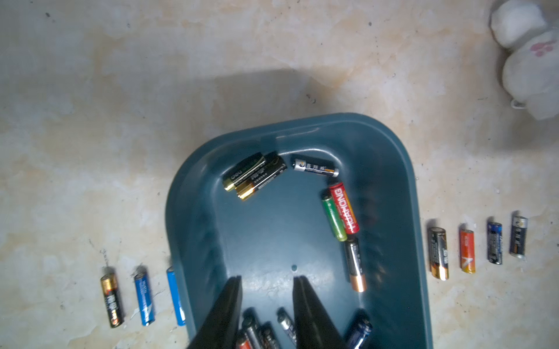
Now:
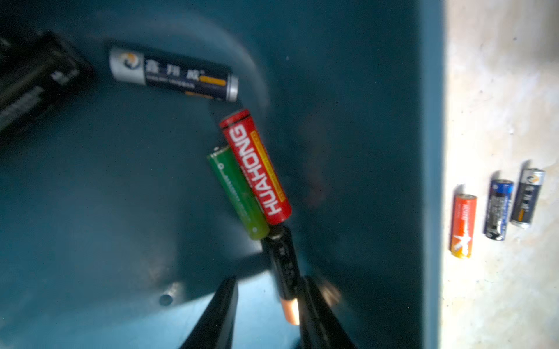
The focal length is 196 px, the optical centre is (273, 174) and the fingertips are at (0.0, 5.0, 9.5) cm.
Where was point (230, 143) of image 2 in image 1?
[333, 195]
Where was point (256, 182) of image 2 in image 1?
[344, 212]
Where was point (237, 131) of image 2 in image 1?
[338, 191]
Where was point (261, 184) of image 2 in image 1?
[346, 213]
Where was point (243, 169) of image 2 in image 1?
[338, 207]
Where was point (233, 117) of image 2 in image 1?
[336, 185]
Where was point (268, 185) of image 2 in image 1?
[349, 214]
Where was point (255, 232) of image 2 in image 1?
[340, 237]
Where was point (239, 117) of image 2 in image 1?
[339, 185]
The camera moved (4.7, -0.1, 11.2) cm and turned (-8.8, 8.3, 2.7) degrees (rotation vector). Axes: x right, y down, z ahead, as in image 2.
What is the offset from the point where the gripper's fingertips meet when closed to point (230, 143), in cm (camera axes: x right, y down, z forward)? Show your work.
Same point in image 1: (333, 195)
Lens distortion: small
With the camera's turn undone = (333, 195) rotated by (8.8, -8.3, -2.7) degrees = (303, 162)
Shift in x = 303 − 230 = 73 px
Pixels from centre = 303 − 273 = 30 px
Depth = (focal length × move right − pixels from centre × move ahead) ÷ shift = (196 × 4.7 − 30 × 11.2) ÷ 73 = (921.2 − 336) ÷ 73 = 585.2 ÷ 73 = 8.0 cm
Right of the camera = (x − centre x) × depth ÷ focal length = (230 − 273) × 8.0 ÷ 196 = -1.8 cm
Down from the camera = (y − centre y) × depth ÷ focal length = (143 − 174) × 8.0 ÷ 196 = -1.3 cm
Offset = (right, down, depth) − fingertips = (-1.8, -1.3, 8.0) − (0.0, 5.0, 9.5) = (-1.8, -6.3, -1.5) cm
Would closing now pinch that exact spot? no
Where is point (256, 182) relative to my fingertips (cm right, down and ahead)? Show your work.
Same point in image 1: (344, 212)
Lens distortion: small
With the camera's turn undone = (344, 212) rotated by (8.8, -8.3, -2.7) degrees = (313, 178)
Shift in x = 313 − 256 = 57 px
Pixels from centre = 313 − 273 = 40 px
Depth = (focal length × move right − pixels from centre × move ahead) ÷ shift = (196 × 4.7 − 40 × 11.2) ÷ 57 = (921.2 − 448) ÷ 57 = 473.2 ÷ 57 = 8.3 cm
Right of the camera = (x − centre x) × depth ÷ focal length = (256 − 273) × 8.3 ÷ 196 = -0.7 cm
Down from the camera = (y − centre y) × depth ÷ focal length = (182 − 174) × 8.3 ÷ 196 = 0.3 cm
Offset = (right, down, depth) − fingertips = (-0.7, 0.3, 8.3) − (0.0, 5.0, 9.5) = (-0.7, -4.7, -1.2) cm
Would closing now pinch that exact spot? no
